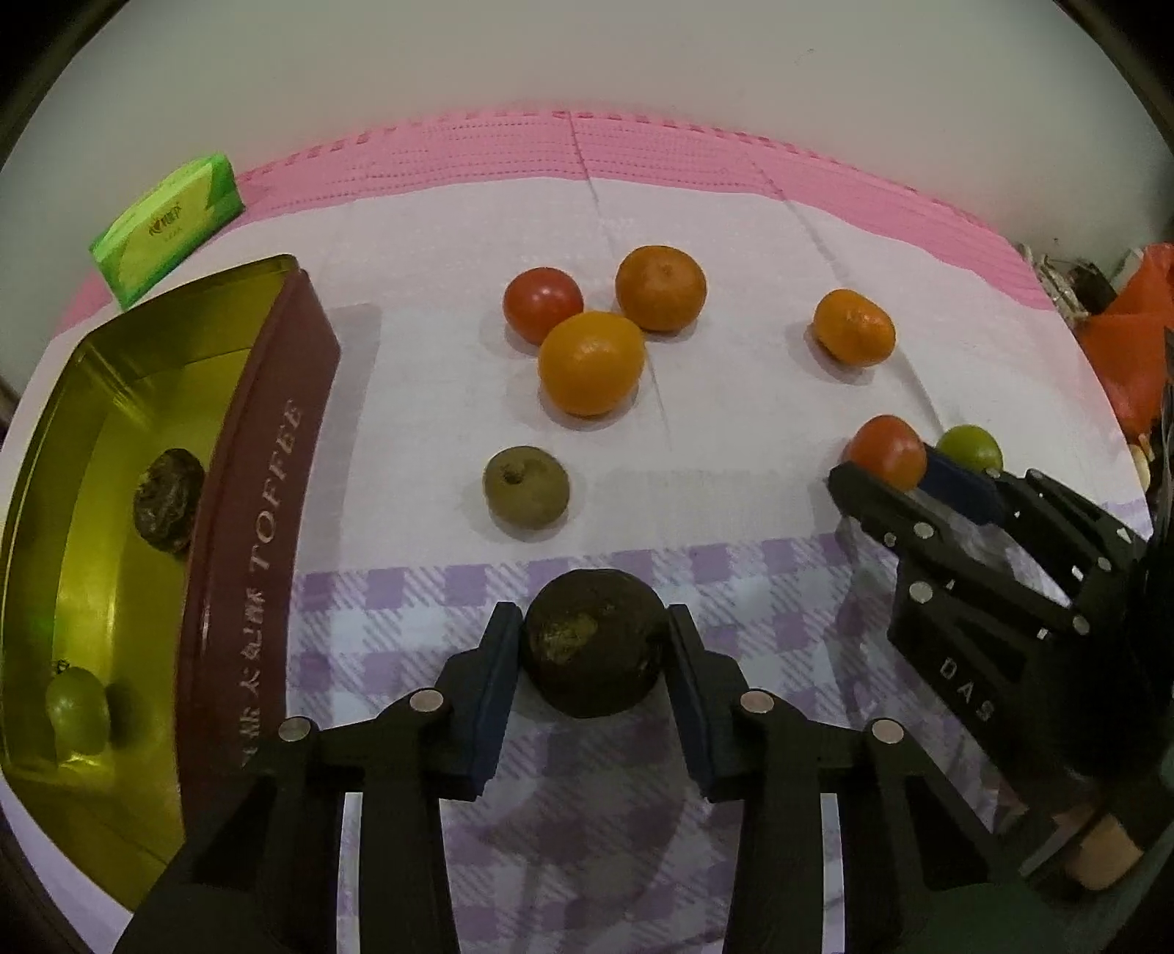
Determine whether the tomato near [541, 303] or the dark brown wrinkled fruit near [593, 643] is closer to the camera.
The dark brown wrinkled fruit.
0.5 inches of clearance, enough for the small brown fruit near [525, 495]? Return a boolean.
False
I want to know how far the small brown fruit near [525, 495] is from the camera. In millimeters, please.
About 122 millimeters.
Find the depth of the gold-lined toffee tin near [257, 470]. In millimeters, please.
About 107 millimeters.
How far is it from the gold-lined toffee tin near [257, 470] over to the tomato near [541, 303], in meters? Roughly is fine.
About 0.11 meters.
